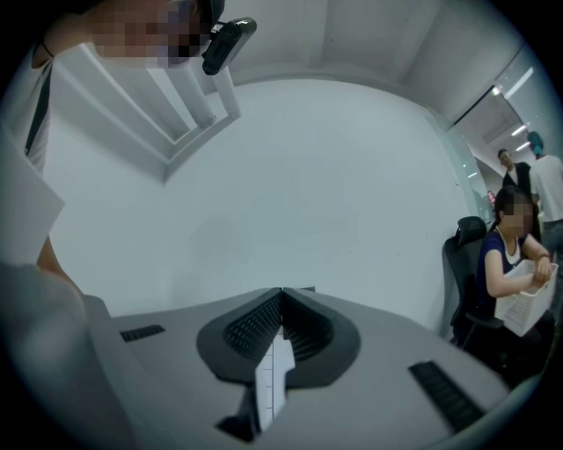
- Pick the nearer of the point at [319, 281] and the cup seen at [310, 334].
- I can't find the cup in this picture.
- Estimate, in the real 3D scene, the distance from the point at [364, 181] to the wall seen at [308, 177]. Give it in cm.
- 29.1 cm
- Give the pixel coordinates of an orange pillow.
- I don't see the orange pillow anywhere in the frame.
